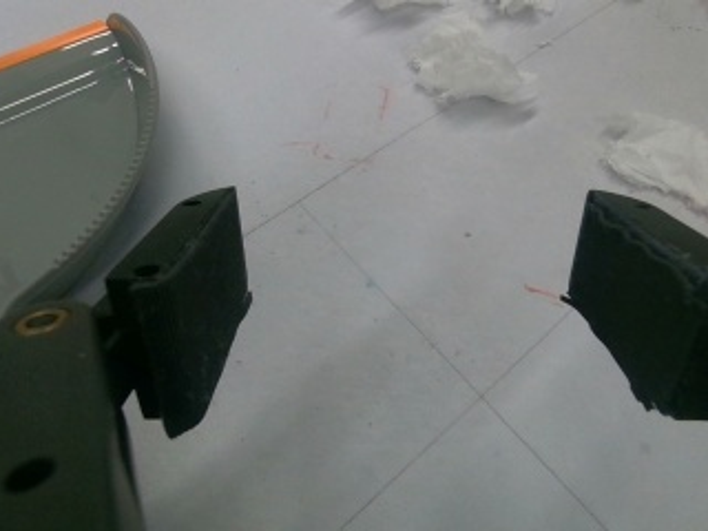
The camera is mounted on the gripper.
Please tell me whether pixel 29,36 or the dustpan near 12,189 is farther from the camera. Tell me briefly.

Probably pixel 29,36.

Find the distance between pixel 543,49 and the camera. Give it in cm. No need to be exact. Tell me briefly.

Approximately 22 cm.

How far from the camera would you say pixel 483,49 is (cm)? No need to be exact. Tell me briefly.

Depth: 21 cm.

Checking: how far is pixel 638,109 from my camera right now (cm)? No need to be exact. Tell me briefly.

Maybe 20 cm.

How much distance separates the camera from pixel 54,328 (cm)? No need to be exact. Tell me briefly.

7 cm or so.

From the camera, how far is pixel 377,67 (cm)? No need to be exact. Tell me briefly.

Somewhere near 21 cm.

I'm checking: pixel 472,286 further than 7 cm from the camera? Write 1 for yes and 0 for no.

1

